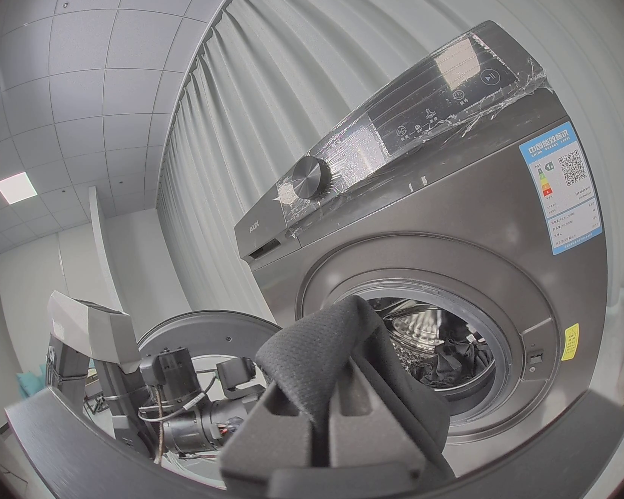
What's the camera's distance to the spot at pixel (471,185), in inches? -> The spot at pixel (471,185) sits about 5.8 in away.
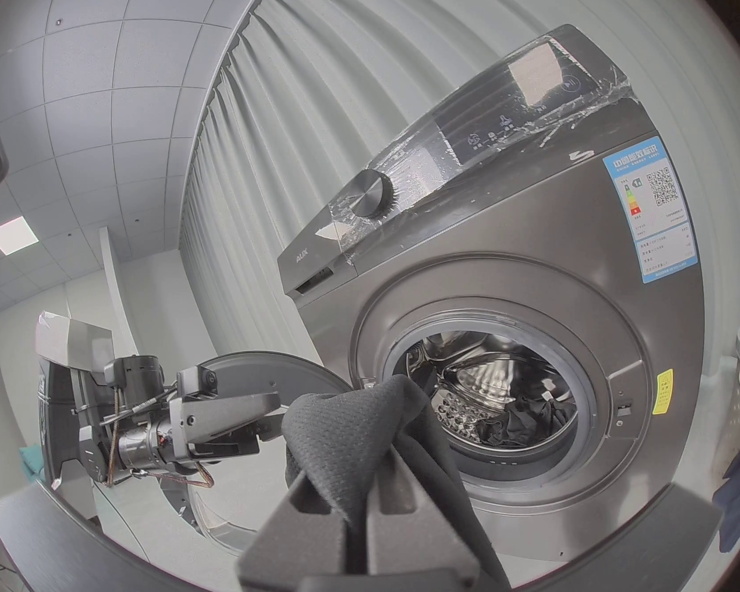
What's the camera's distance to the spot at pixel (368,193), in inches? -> The spot at pixel (368,193) sits about 10.1 in away.
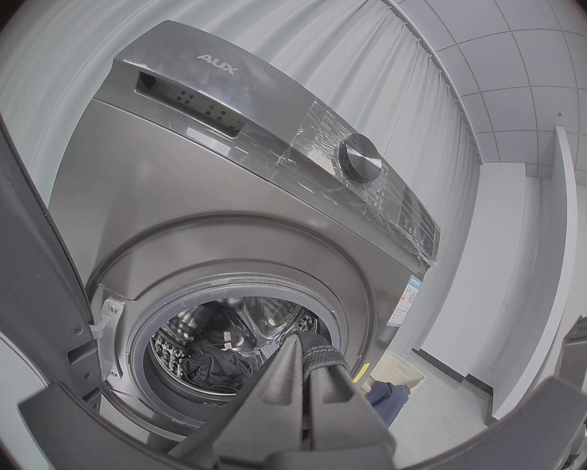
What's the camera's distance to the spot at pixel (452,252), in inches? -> The spot at pixel (452,252) sits about 61.6 in away.
